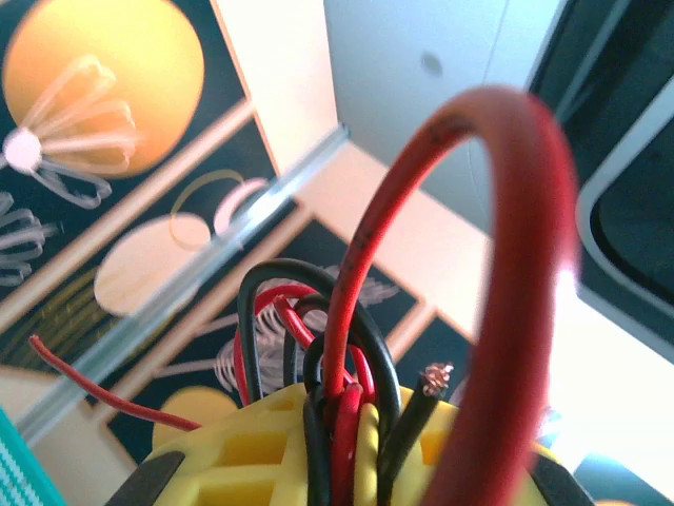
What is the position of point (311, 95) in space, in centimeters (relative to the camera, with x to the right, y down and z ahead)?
(-5.0, -33.6, 87.4)

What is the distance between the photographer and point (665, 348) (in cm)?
242.1

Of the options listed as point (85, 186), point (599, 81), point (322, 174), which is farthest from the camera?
point (599, 81)

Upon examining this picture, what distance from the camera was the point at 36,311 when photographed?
2.219ft

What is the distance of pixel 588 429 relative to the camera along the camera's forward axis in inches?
29.42

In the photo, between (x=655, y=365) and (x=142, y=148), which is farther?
(x=655, y=365)

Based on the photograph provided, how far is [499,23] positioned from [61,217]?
1669mm

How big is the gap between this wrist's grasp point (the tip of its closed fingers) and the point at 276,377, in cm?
78.2

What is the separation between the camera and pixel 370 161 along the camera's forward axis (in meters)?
1.01

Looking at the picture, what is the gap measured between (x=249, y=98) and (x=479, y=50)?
1359 millimetres

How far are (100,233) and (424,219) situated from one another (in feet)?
2.10

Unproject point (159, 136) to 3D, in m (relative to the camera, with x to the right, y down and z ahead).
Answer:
(-0.275, -0.186, 0.649)

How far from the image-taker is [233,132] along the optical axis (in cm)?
76.8

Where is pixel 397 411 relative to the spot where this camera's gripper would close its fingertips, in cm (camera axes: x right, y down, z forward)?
(1.0, -0.5, -1.5)

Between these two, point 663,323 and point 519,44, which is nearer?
point 519,44

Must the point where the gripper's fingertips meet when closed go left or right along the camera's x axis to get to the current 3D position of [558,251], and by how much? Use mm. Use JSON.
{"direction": "right", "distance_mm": 19}

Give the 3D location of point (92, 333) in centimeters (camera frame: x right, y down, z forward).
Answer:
(-48.0, 15.4, 81.6)

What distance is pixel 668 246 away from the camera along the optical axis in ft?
7.29

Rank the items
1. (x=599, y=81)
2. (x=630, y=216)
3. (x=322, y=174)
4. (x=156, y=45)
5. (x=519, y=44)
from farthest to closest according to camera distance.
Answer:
(x=630, y=216) → (x=599, y=81) → (x=519, y=44) → (x=322, y=174) → (x=156, y=45)

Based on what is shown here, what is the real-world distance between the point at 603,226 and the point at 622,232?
0.332 ft

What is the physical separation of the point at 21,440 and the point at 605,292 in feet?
9.12

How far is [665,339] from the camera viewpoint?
2.40m

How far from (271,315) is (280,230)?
0.654 feet

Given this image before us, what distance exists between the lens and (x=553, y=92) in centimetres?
207.0

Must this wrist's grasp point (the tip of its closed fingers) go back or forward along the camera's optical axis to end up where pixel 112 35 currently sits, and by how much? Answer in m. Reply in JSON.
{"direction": "forward", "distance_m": 0.409}

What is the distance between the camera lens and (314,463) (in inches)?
2.56

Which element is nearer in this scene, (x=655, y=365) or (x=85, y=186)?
(x=85, y=186)
